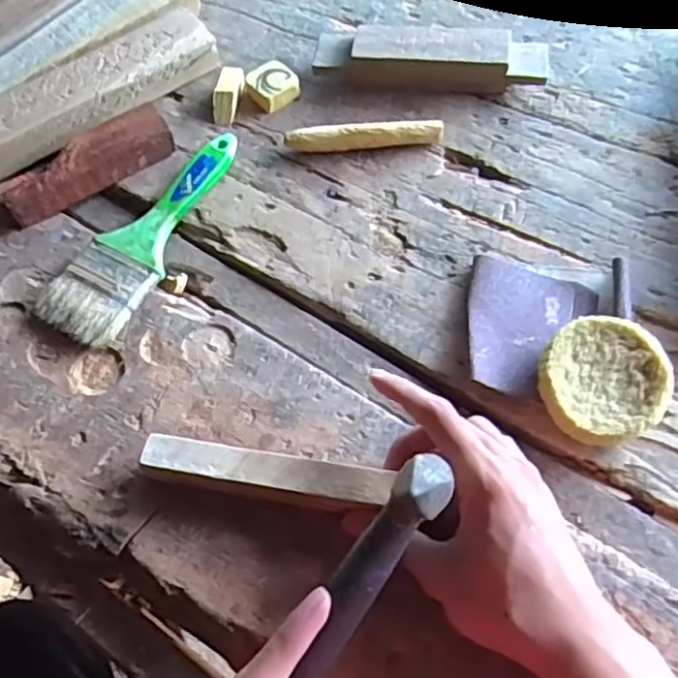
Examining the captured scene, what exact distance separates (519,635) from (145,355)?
279 mm

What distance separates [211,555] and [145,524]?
0.043m

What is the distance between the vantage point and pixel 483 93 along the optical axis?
0.545 meters

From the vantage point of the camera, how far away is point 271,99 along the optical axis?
541mm

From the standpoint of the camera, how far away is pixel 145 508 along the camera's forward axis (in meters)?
0.383

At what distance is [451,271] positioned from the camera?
468 mm

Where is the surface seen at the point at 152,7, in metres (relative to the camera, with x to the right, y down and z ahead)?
(-0.162, -0.289, 0.579)

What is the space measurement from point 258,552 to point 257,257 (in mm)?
211

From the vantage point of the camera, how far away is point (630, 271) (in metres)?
0.458

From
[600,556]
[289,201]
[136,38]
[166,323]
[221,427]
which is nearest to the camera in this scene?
[600,556]

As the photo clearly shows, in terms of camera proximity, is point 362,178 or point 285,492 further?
point 362,178

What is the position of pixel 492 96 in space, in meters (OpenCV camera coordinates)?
(0.127, -0.201, 0.550)

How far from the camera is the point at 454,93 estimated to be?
1.825 feet

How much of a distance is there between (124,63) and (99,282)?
0.669 ft

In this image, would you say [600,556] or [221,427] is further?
[221,427]

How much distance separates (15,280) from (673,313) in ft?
1.498

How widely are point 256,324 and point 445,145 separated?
0.699 ft

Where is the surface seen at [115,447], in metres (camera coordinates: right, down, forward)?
(-0.136, 0.066, 0.405)

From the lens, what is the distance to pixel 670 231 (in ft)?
1.559

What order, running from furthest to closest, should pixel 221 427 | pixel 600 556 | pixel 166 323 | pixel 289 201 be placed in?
pixel 289 201 → pixel 166 323 → pixel 221 427 → pixel 600 556

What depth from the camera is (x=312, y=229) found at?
485mm

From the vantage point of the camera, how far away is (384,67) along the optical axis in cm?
54.3

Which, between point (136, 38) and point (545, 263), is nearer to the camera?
point (545, 263)
